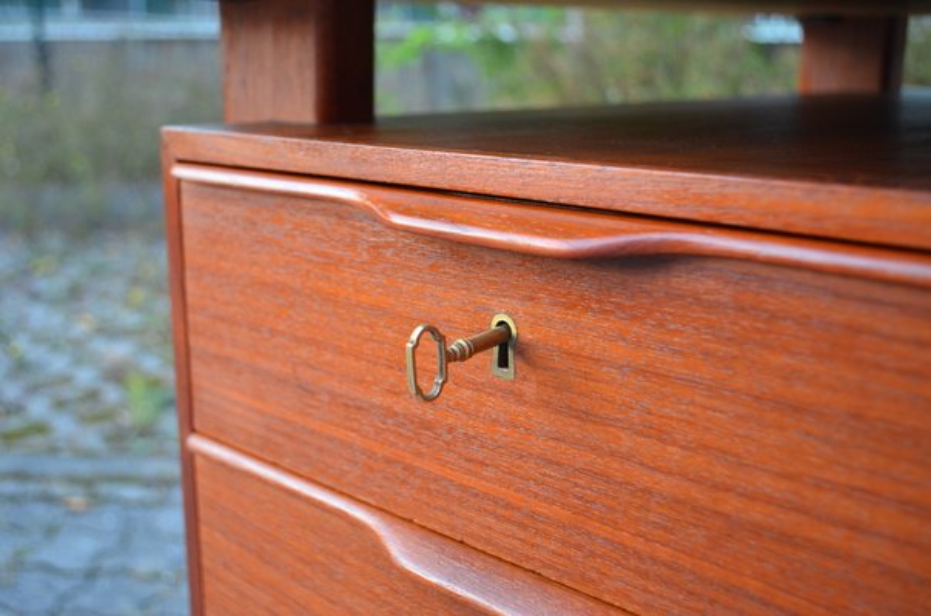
the brass key camera range: 19 inches
